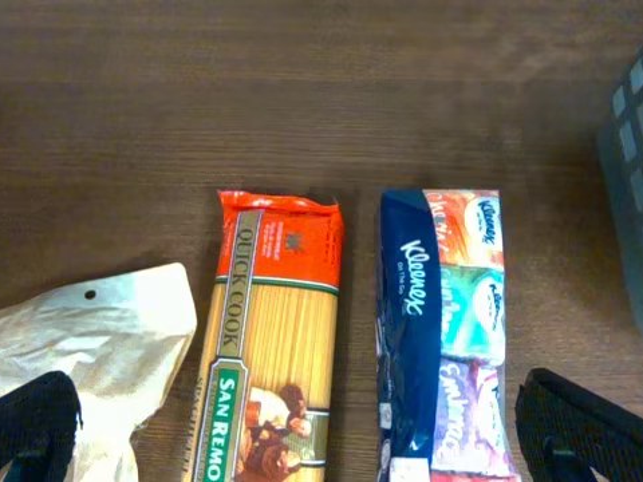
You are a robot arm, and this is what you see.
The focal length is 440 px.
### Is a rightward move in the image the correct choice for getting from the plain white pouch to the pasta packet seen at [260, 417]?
yes

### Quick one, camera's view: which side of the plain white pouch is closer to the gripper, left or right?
right

